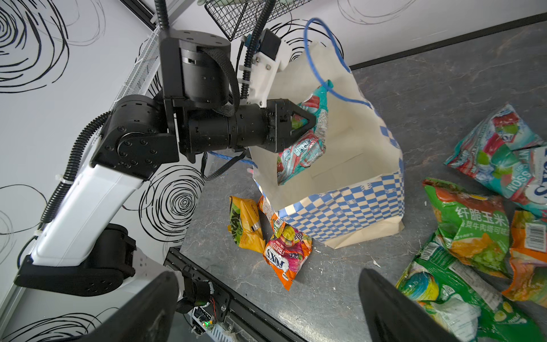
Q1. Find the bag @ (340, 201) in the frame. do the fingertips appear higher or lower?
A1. Lower

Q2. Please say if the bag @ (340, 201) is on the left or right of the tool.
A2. Right

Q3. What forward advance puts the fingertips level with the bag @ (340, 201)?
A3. 14.5 cm

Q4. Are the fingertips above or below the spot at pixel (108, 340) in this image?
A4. Above

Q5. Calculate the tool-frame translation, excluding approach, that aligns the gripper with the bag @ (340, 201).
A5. Right 9.9 cm / down 6.1 cm

